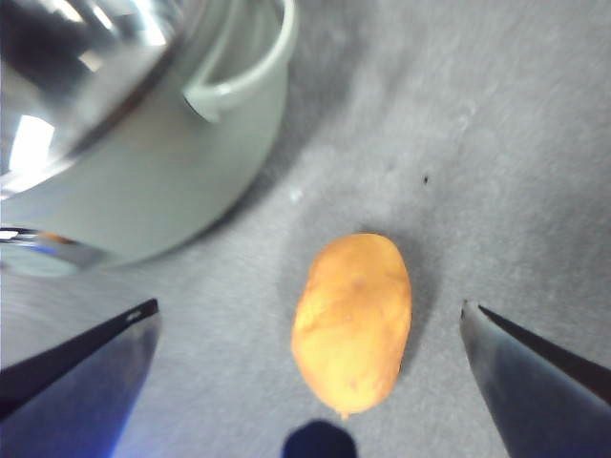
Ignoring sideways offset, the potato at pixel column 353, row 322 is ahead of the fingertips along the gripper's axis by 60 millimetres.
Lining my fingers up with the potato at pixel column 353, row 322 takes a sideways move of 20 millimetres to the right.
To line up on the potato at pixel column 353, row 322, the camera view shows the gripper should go down.
